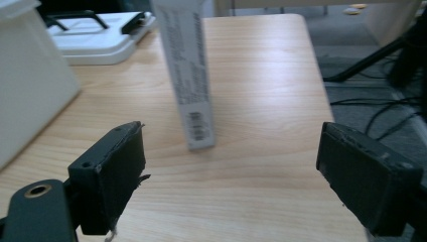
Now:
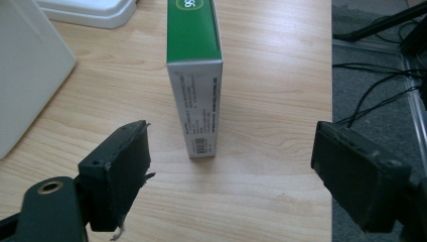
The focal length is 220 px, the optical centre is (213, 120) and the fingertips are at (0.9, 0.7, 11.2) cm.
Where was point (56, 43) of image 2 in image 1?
[63, 68]
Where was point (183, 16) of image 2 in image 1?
out of view
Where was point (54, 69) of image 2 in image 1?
[59, 90]
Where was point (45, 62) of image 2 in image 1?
[51, 82]
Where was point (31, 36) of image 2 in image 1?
[41, 58]
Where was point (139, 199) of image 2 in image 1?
[136, 194]
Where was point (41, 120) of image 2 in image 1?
[41, 137]
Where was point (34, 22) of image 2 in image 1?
[46, 47]
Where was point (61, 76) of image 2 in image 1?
[65, 98]
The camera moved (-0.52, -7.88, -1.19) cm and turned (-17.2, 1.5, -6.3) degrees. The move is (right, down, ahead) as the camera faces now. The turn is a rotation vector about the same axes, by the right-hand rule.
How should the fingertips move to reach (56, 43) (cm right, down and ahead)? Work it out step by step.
In image 1: (63, 68)
Lens distortion: small
Without the rotation = (63, 68) rotated by (17.2, -1.5, 6.3) degrees = (43, -32)
Parallax in y = -32 - 43 = -75 px
Pixels from centre = -32 - 120 = -152 px
Depth = (focal length * move down - pixels from centre * move ahead) / parallax = (220 * (-7.88) - (-152) * (-1.19)) / (-75) = (-1733.6 - 180.88) / (-75) = -1914.48 / (-75) = 25.5 cm
Right of the camera = (x - centre x) * depth / focal length = (56 - 213) * 25.5 / 220 = -18.2 cm
Down from the camera = (y - centre y) * depth / focal length = (43 - 120) * 25.5 / 220 = -8.9 cm
From the fingertips = (right, down, depth) - fingertips = (-18.2, -8.9, 25.5) - (0.9, 0.7, 11.2) = (-19.1, -9.6, 14.3) cm
Between the fingers? no
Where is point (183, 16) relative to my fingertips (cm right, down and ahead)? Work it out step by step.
In image 1: out of view, so can't triangulate
Depth: about 12.4 cm
Right of the camera = (x - centre x) * depth / focal length = (183 - 213) * 12.4 / 220 = -1.7 cm
Down from the camera = (y - centre y) * depth / focal length = (16 - 120) * 12.4 / 220 = -5.9 cm
From the fingertips = (right, down, depth) - fingertips = (-1.7, -5.9, 12.4) - (0.9, 0.7, 11.2) = (-2.6, -6.6, 1.2) cm
Between the fingers? no
